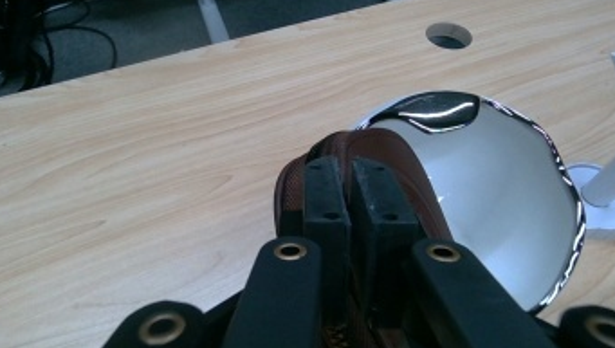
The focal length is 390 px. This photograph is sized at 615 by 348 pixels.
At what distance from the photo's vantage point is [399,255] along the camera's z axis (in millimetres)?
80

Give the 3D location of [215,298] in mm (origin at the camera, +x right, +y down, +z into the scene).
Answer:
(-60, 81, 255)

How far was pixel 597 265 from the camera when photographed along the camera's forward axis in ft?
0.887

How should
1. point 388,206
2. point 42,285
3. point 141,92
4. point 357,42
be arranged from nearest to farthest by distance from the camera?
point 388,206, point 42,285, point 141,92, point 357,42

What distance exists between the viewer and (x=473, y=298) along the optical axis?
0.060 m

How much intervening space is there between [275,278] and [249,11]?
1.739 metres

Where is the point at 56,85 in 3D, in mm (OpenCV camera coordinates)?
(-243, -86, 372)

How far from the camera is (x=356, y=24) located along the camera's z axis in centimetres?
43.6

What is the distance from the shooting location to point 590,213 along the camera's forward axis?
27.9 cm

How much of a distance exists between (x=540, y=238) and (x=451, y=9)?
13.38 inches

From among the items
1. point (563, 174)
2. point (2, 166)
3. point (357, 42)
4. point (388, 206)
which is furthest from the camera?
point (357, 42)

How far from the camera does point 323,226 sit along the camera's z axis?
0.079 metres

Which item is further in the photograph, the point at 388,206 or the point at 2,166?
the point at 2,166

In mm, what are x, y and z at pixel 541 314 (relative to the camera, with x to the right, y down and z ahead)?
(149, 89, 250)

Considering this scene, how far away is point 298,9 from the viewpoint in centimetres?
165.1

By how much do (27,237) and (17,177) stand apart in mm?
61

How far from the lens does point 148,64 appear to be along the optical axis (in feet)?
1.291

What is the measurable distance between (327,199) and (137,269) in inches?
8.79

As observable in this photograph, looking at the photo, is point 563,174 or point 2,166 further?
point 2,166

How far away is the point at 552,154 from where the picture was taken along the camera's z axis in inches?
8.04

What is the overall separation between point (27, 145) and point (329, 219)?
349 mm

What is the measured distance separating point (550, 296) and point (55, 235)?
0.313m

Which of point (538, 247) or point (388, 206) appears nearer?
point (388, 206)
